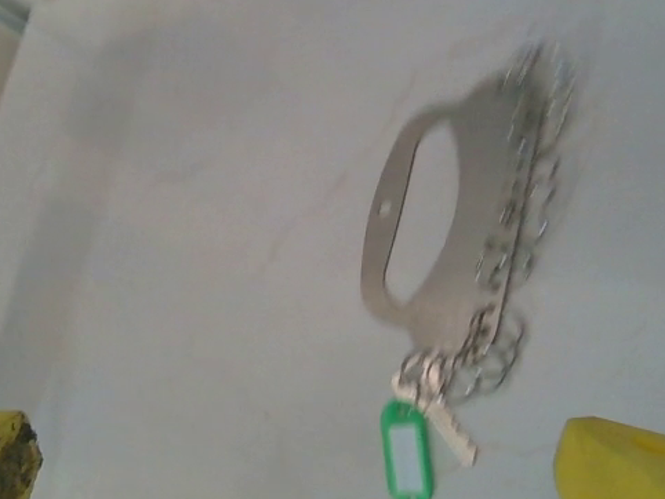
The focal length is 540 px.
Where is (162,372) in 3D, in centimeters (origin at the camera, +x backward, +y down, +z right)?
(-36.6, 8.5, -11.8)

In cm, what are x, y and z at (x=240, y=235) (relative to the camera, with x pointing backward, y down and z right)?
(-36.3, -1.0, -6.2)

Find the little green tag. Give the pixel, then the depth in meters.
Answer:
(407, 452), 0.256 meters

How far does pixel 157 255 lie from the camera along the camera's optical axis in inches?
16.03

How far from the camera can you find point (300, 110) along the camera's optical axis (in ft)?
1.202

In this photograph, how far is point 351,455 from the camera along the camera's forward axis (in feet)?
0.893

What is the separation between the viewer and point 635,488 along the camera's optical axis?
0.255ft

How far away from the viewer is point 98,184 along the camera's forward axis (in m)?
0.488

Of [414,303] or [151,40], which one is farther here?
[151,40]

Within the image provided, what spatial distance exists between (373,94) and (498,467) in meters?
0.217

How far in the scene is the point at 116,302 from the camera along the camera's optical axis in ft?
1.376

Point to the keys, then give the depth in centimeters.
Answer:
[451,433], 24.9 centimeters

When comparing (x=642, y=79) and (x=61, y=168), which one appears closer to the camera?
(x=642, y=79)

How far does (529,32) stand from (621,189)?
101mm

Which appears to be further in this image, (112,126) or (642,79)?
(112,126)

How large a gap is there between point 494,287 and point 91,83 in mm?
489

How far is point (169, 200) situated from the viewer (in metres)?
0.420

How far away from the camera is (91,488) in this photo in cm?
37.1

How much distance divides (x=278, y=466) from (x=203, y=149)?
240 mm

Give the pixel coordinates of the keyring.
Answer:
(375, 247)
